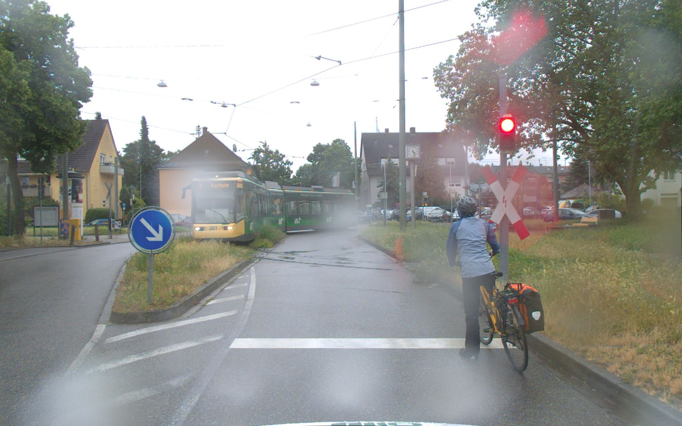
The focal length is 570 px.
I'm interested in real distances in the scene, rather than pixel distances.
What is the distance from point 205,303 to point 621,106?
25.5 metres

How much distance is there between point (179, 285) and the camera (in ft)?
34.4

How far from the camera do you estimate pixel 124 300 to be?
28.5 feet

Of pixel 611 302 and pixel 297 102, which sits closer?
pixel 611 302

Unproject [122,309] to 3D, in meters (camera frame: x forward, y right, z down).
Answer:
(8.22, -3.22, 1.36)

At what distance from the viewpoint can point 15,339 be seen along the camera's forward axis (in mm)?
7535

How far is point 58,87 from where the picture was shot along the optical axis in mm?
29034

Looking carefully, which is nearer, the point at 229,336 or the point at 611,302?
the point at 611,302

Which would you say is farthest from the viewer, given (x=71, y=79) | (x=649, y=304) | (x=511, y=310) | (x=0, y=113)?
(x=71, y=79)

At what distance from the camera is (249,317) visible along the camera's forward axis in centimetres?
864

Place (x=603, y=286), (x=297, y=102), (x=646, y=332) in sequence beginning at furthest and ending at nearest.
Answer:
(x=297, y=102) > (x=603, y=286) > (x=646, y=332)

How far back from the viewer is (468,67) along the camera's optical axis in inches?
380

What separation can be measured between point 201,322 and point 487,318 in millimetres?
3999

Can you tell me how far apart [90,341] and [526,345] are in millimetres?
6029

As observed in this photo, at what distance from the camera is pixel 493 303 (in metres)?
6.18

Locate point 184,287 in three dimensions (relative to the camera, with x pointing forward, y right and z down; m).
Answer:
(10.33, -2.91, 1.34)

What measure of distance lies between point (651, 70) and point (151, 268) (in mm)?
18464

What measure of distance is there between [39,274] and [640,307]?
7.82 m

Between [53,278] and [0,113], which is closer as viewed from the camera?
[53,278]

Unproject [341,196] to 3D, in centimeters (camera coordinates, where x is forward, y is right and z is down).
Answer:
(4752, -39, -102)

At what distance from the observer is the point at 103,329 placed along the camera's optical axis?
26.3 ft

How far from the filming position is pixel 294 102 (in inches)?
947

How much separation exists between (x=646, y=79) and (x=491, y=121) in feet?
42.1
